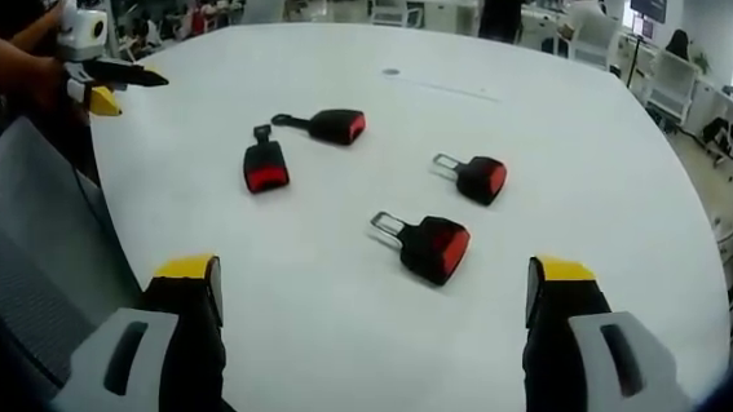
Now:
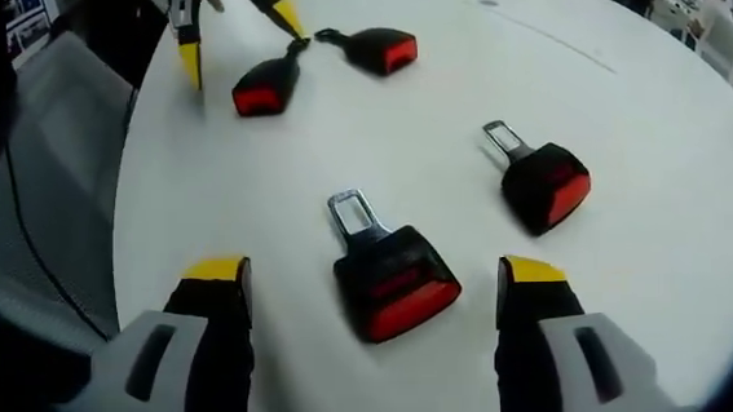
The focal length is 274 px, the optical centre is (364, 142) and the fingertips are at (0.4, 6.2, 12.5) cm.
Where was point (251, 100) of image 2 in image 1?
[262, 177]
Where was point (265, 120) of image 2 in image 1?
[276, 191]
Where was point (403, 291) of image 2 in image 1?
[448, 240]
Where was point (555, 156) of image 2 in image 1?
[481, 161]
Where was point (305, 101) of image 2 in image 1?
[295, 172]
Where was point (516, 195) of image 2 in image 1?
[468, 188]
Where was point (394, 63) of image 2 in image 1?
[353, 134]
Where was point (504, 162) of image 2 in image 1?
[453, 175]
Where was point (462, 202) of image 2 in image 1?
[439, 202]
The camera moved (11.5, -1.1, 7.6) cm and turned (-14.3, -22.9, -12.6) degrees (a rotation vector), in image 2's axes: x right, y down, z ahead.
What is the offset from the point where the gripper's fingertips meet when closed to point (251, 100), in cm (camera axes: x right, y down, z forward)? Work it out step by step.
Same point in image 1: (262, 177)
Lens distortion: small
Without the rotation = (262, 177) rotated by (14.3, 22.9, 12.6) degrees = (378, 98)
Shift in x = 378 - 251 = 127 px
Pixels from centre = 378 - 364 = 14 px
Depth = (focal length * move right - pixels from centre * move ahead) / shift = (274 * 11.5 - 14 * 7.6) / 127 = (3151 - 106.4) / 127 = 3044.6 / 127 = 24.0 cm
Right of the camera ≈ -10.5 cm
Down from the camera ≈ -4.0 cm
From the fingertips = (right, down, depth) - fingertips = (-10.5, -4.0, 24.0) - (0.4, 6.2, 12.5) = (-10.9, -10.2, 11.5) cm
If I closed now, would that point be between the fingertips? no
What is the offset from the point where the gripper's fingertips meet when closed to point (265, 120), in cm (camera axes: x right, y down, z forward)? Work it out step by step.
Same point in image 1: (276, 191)
Lens distortion: small
Without the rotation = (276, 191) rotated by (14.3, 22.9, 12.6) degrees = (388, 114)
Shift in x = 388 - 265 = 123 px
Pixels from centre = 388 - 364 = 24 px
Depth = (focal length * move right - pixels from centre * move ahead) / shift = (274 * 11.5 - 24 * 7.6) / 123 = (3151 - 182.4) / 123 = 2968.6 / 123 = 24.1 cm
Right of the camera ≈ -9.1 cm
Down from the camera ≈ -2.0 cm
From the fingertips = (right, down, depth) - fingertips = (-9.1, -2.0, 24.1) - (0.4, 6.2, 12.5) = (-9.5, -8.2, 11.6) cm
If I closed now, would that point be between the fingertips? no
